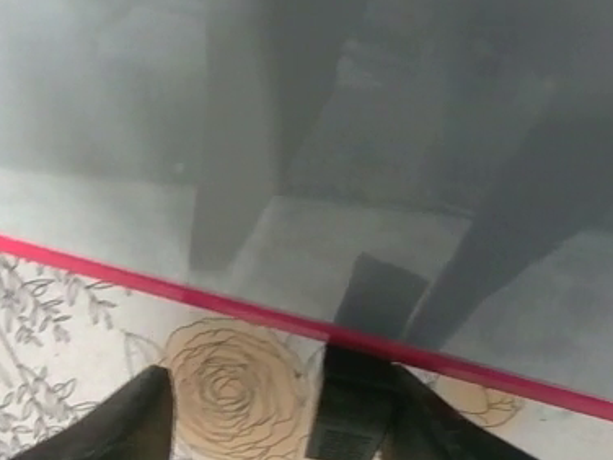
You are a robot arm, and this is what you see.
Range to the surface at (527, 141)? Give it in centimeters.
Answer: 14.2 centimeters.
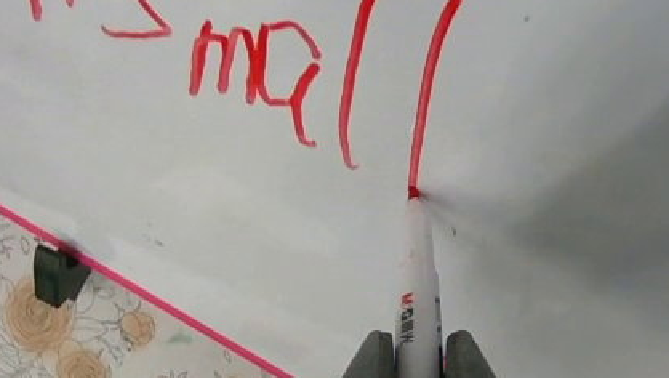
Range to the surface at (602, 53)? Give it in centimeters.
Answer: 13.5 centimeters.
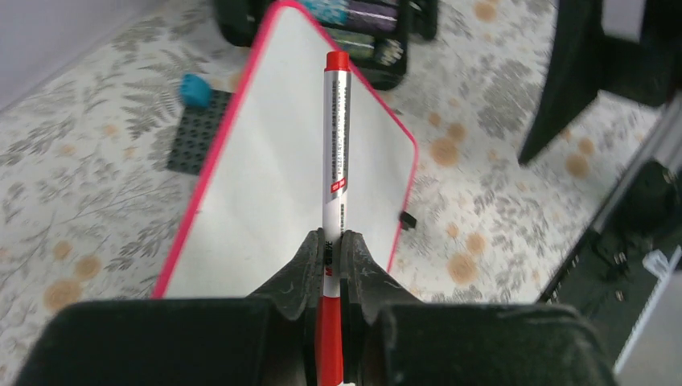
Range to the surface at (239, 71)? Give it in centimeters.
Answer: 51.2 centimeters.
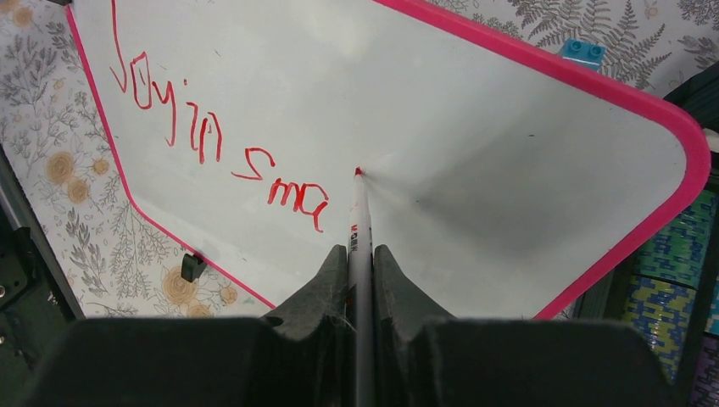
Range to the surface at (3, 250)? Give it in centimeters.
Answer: 41.9 centimeters.
